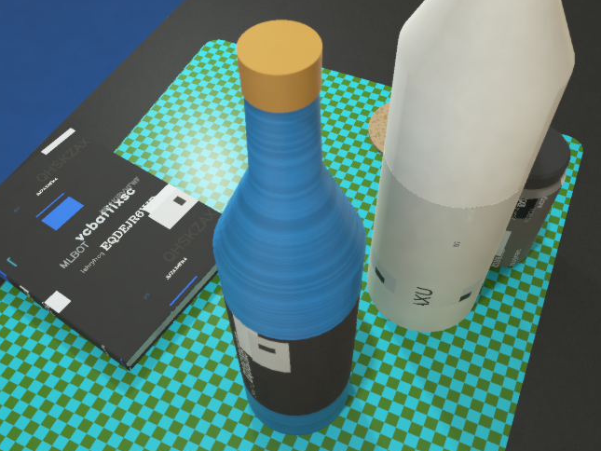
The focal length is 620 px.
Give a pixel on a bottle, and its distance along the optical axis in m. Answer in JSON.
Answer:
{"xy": [289, 240], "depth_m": 0.270}

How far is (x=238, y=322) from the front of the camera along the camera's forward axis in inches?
12.86

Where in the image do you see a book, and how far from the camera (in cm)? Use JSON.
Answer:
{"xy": [95, 243], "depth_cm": 51.9}

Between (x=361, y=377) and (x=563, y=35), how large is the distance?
0.272m

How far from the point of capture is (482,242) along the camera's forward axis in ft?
1.285

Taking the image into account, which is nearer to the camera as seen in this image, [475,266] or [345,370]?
[345,370]

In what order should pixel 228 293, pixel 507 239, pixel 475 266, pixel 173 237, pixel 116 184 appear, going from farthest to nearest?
pixel 116 184
pixel 173 237
pixel 507 239
pixel 475 266
pixel 228 293

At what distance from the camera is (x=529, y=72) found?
290 millimetres

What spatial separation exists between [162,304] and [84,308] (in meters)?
0.061

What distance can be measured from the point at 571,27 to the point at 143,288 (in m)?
0.547

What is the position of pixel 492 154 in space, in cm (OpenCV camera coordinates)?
(9.8, -3.7, 32.2)

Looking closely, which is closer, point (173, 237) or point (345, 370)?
point (345, 370)

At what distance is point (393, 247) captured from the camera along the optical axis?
1.374ft

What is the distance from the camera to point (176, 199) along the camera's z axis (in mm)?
546

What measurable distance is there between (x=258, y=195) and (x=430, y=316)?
243 millimetres

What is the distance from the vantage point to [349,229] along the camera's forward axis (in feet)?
0.948

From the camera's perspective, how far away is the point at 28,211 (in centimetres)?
54.0

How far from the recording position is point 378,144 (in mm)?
595

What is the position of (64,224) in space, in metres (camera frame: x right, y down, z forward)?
(-0.202, -0.001, 0.532)
